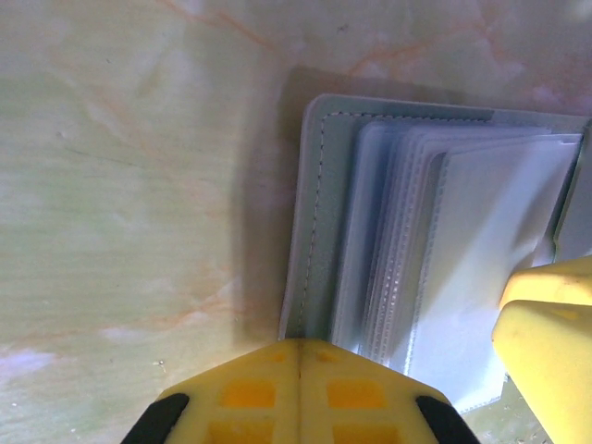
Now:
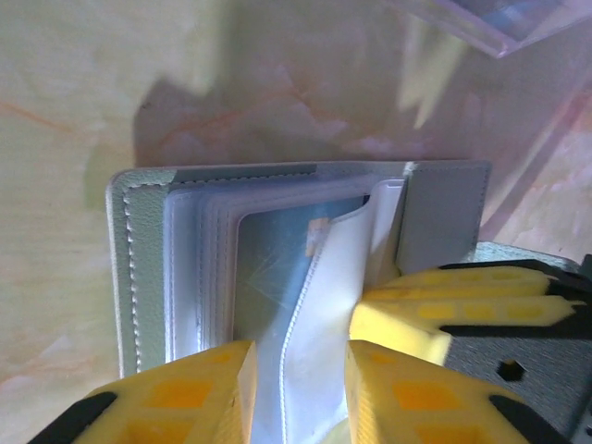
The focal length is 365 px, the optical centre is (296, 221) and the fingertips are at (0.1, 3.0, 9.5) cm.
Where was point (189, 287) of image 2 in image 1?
[369, 231]
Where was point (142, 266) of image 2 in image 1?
[326, 204]
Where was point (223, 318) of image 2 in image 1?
[399, 271]
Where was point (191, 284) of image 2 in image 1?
[371, 229]
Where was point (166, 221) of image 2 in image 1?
[358, 155]
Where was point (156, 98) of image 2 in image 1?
[354, 20]
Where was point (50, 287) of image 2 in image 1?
[235, 221]
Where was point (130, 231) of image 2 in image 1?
[322, 163]
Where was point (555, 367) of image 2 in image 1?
out of view
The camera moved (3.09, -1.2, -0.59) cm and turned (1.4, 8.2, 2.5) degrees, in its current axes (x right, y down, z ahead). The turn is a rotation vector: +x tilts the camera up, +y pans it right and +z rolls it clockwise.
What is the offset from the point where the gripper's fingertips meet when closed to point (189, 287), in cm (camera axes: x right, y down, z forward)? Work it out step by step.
Same point in image 1: (369, 231)
Lens distortion: small
Corrected for the turn = (369, 231) rotated by (-1.4, -8.2, -2.5) degrees = (316, 238)
Shift in x = 316 − 189 = 127 px
Pixels from centre = 316 − 296 = 20 px
Depth = (focal length × move right − pixels from centre × move ahead) ÷ shift = (365 × 3.09 − 20 × (-0.59)) ÷ 127 = (1127.85 − (-11.8)) ÷ 127 = 1139.65 ÷ 127 = 9.0 cm
Right of the camera = (x − centre x) × depth ÷ focal length = (189 − 296) × 9.0 ÷ 365 = -2.6 cm
Down from the camera = (y − centre y) × depth ÷ focal length = (287 − 221) × 9.0 ÷ 365 = 1.6 cm
Offset = (right, down, depth) − fingertips = (-2.6, 1.6, 9.0) − (0.1, 3.0, 9.5) = (-2.7, -1.4, -0.5) cm
Between the fingers? maybe
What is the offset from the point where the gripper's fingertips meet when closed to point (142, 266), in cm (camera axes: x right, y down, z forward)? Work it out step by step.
Same point in image 1: (326, 204)
Lens distortion: small
Corrected for the turn = (326, 204) rotated by (-1.4, -8.2, -2.5) degrees = (273, 213)
Shift in x = 273 − 142 = 131 px
Pixels from centre = 273 − 296 = -23 px
Depth = (focal length × move right − pixels from centre × move ahead) ÷ shift = (365 × 3.09 − (-23) × (-0.59)) ÷ 131 = (1127.85 − 13.57) ÷ 131 = 1114.28 ÷ 131 = 8.5 cm
Right of the camera = (x − centre x) × depth ÷ focal length = (142 − 296) × 8.5 ÷ 365 = -3.6 cm
Down from the camera = (y − centre y) × depth ÷ focal length = (266 − 221) × 8.5 ÷ 365 = 1.0 cm
Offset = (right, down, depth) − fingertips = (-3.6, 1.0, 8.5) − (0.1, 3.0, 9.5) = (-3.7, -2.0, -1.0) cm
Between the fingers? no
